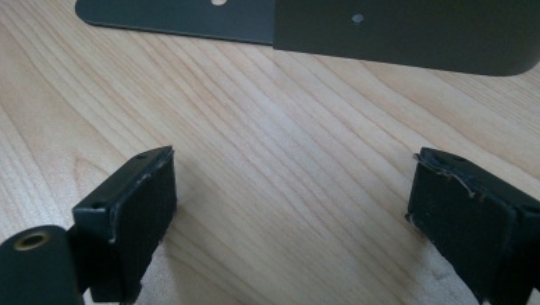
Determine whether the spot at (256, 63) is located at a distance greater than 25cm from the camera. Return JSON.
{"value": false}
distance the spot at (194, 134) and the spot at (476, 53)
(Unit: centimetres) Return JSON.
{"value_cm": 11.8}
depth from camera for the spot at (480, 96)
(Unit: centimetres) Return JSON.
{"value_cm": 12.6}
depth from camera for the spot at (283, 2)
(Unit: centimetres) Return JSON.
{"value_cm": 11.6}
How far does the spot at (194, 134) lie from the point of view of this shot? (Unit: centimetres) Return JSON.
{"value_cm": 11.5}
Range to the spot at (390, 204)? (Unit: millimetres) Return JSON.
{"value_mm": 104}
